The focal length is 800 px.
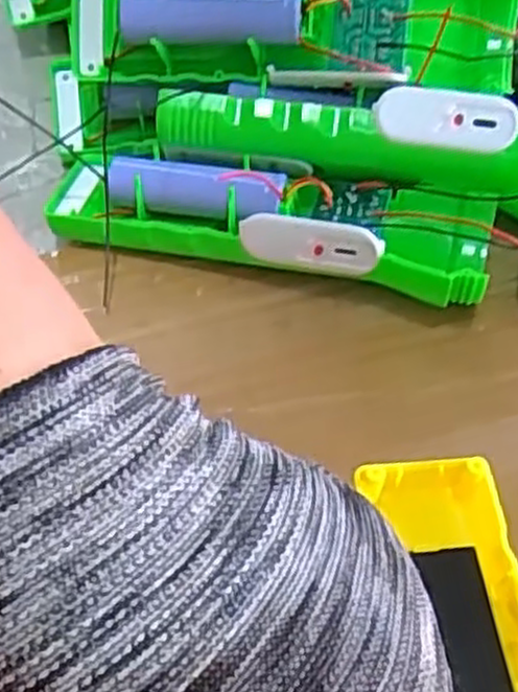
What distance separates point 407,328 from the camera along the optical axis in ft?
0.982

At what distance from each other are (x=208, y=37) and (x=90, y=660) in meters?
0.247

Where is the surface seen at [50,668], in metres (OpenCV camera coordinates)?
(-0.034, 0.052, 0.122)

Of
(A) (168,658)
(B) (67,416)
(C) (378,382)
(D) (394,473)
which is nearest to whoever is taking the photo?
(A) (168,658)

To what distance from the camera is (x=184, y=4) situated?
304mm

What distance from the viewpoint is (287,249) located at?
28.9 centimetres

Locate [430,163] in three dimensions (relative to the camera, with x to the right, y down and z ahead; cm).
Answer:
(6.0, -6.3, 30.1)

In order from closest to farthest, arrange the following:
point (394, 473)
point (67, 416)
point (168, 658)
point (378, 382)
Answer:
point (168, 658) → point (67, 416) → point (394, 473) → point (378, 382)

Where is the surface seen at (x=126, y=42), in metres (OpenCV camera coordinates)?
(-0.049, -0.110, 0.313)

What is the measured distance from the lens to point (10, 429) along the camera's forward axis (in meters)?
0.138

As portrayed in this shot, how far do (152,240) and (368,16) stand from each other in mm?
106

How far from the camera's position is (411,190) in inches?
11.96

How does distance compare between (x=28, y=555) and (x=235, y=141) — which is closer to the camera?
(x=28, y=555)

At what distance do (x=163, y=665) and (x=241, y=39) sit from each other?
0.244 m

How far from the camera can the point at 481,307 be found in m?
0.305

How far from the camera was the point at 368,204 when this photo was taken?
0.980ft

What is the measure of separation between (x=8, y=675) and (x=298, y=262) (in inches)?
7.70

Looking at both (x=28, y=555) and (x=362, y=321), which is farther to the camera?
(x=362, y=321)

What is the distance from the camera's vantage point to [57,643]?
0.122 m

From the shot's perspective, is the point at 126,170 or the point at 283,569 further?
the point at 126,170

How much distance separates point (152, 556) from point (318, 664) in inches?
1.27

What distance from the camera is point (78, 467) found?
0.447 ft
